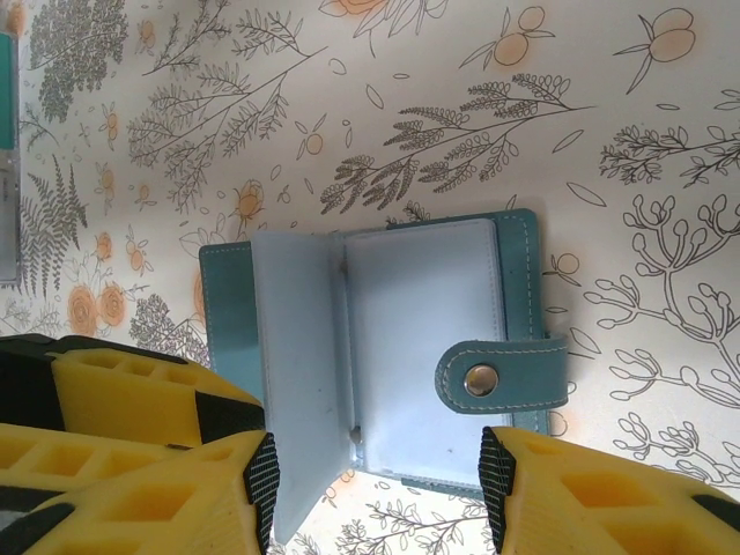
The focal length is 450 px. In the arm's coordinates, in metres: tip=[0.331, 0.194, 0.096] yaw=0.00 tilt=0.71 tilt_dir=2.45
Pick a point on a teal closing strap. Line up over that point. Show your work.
Teal closing strap: at (497, 377)
Spot straight below the gripper: (456, 402)
Error right in the image ≈ 0.010 m
Error up in the image ≈ 0.007 m
Image right, in the arm's axes = (cos(yaw), sin(yaw)) = (cos(0.00), sin(0.00)) = (1.000, 0.000)
Image up, in the arm's axes = (-sin(yaw), cos(yaw)) = (0.000, 1.000)
Move = error right · image right + error up · image up = 0.010 · (1.000, 0.000) + 0.007 · (0.000, 1.000) = (0.010, 0.007) m
New position = tip + move = (0.331, 0.194) + (0.010, 0.007) = (0.341, 0.201) m
Distance to move = √(0.010² + 0.007²) = 0.012 m
Lined up already (within 0.02 m)? 0.012 < 0.02, so yes
